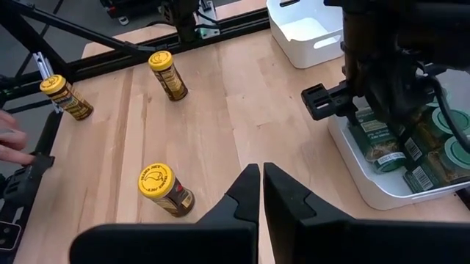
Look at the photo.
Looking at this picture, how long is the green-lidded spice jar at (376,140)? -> approx. 103 mm
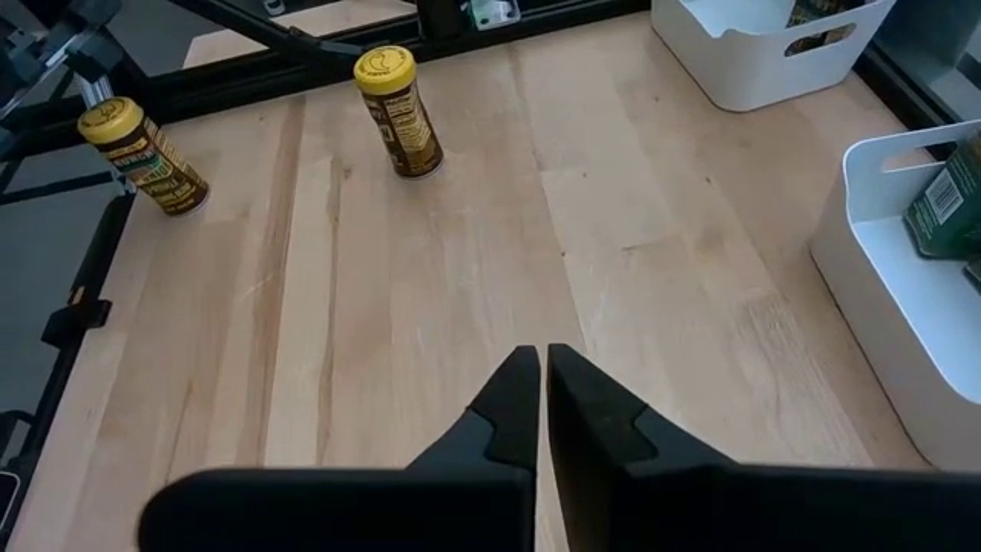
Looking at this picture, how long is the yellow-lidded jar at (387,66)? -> approx. 113 mm
